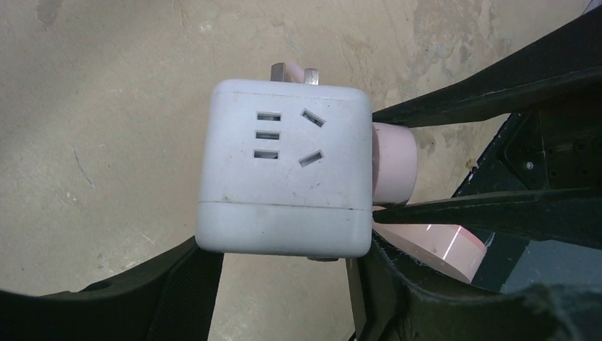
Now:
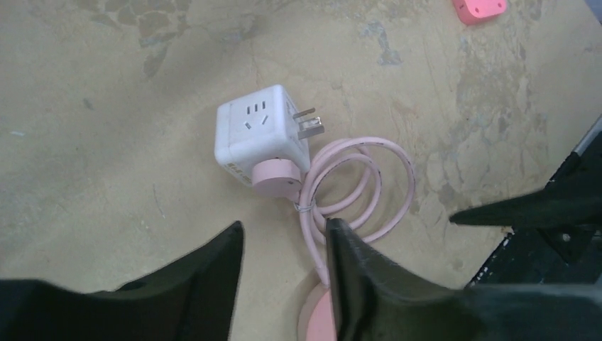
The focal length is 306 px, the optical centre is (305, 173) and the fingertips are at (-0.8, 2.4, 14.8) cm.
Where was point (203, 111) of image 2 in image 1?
[122, 63]
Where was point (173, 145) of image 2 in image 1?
[92, 105]
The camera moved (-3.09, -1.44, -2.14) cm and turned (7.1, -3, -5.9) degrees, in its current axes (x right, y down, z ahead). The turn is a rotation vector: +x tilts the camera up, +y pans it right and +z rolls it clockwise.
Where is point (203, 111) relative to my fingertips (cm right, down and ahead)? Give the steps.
Match in image 1: (122, 63)
Lens distortion: small
With the camera's turn undone = (122, 63) rotated by (-7.1, 3, 5.9) degrees = (159, 91)
Disparity in x = 159 − 203 = -44 px
Pixels from centre = 159 − 305 = -146 px
Depth = (focal length × move right − pixels from centre × move ahead) / disparity = (306 × (-3.09) − (-146) × (-2.14)) / (-44) = (-945.54 − 312.44) / (-44) = -1257.98 / (-44) = 28.6 cm
Right of the camera = (x − centre x) × depth / focal length = (203 − 305) × 28.6 / 306 = -9.5 cm
Down from the camera = (y − centre y) × depth / focal length = (111 − 173) × 28.6 / 306 = -5.8 cm
Offset = (right, down, depth) − fingertips = (-9.5, -5.8, 28.6) − (-0.8, 2.4, 14.8) = (-8.7, -8.2, 13.8) cm
Between the fingers? no
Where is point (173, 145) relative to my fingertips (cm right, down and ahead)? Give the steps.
Match in image 1: (92, 105)
Lens distortion: small
With the camera's turn undone = (92, 105) rotated by (-7.1, 3, 5.9) degrees = (125, 126)
Disparity in x = 125 − 173 = -48 px
Pixels from centre = 125 − 305 = -180 px
Depth = (focal length × move right − pixels from centre × move ahead) / disparity = (306 × (-3.09) − (-180) × (-2.14)) / (-48) = (-945.54 − 385.2) / (-48) = -1330.74 / (-48) = 27.7 cm
Right of the camera ≈ -12.1 cm
Down from the camera ≈ -2.5 cm
Offset = (right, down, depth) − fingertips = (-12.1, -2.5, 27.7) − (-0.8, 2.4, 14.8) = (-11.3, -4.9, 12.9) cm
Between the fingers? no
